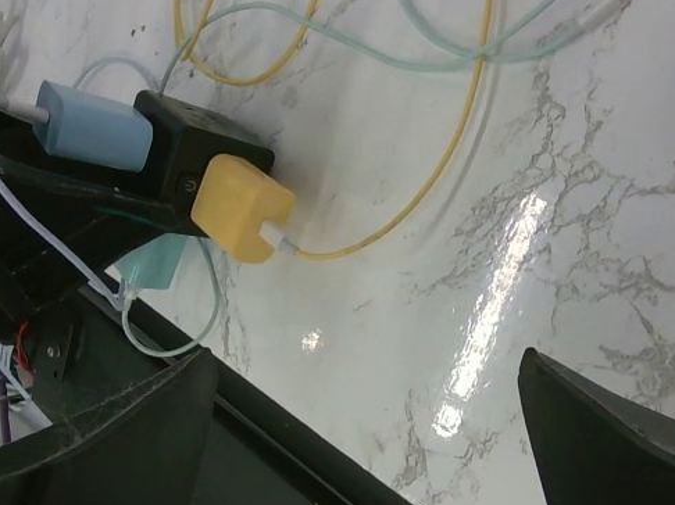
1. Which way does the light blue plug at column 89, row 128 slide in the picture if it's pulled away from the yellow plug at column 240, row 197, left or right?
left
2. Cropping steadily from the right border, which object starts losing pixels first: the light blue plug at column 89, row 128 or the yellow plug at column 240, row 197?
the yellow plug
